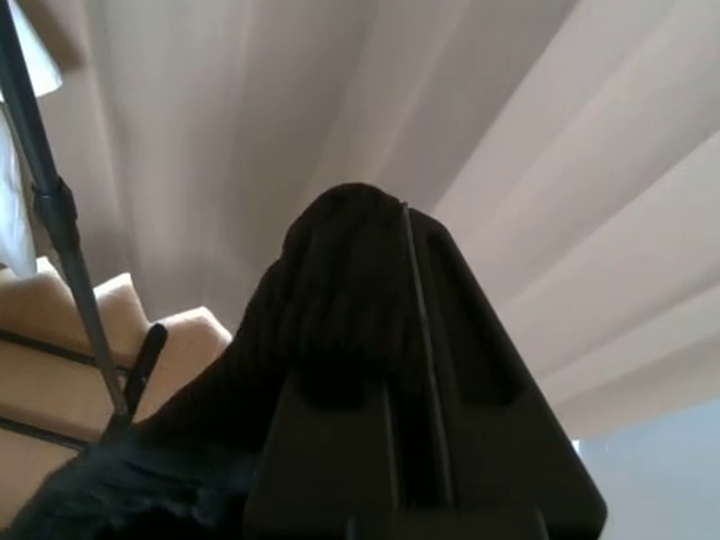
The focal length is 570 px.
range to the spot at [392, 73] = 0.57 m
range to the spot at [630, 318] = 0.88 m
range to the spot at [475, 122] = 0.59 m
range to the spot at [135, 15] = 0.56 m
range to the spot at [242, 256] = 0.99 m
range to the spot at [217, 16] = 0.59 m
